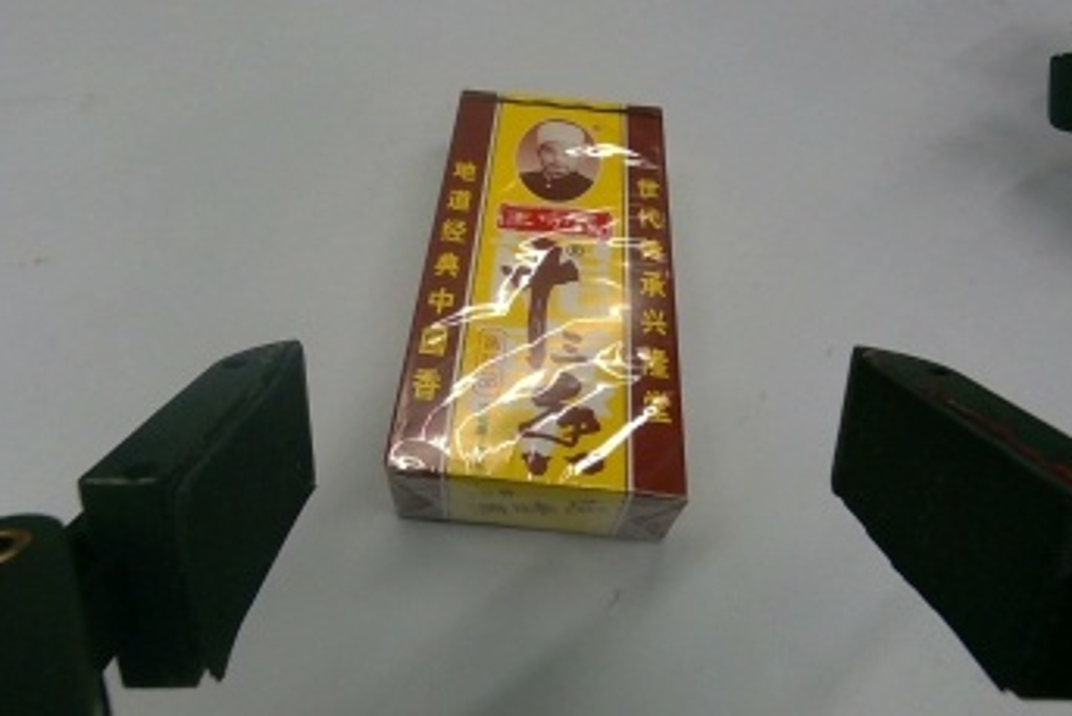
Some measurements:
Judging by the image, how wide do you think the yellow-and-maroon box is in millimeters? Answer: 58
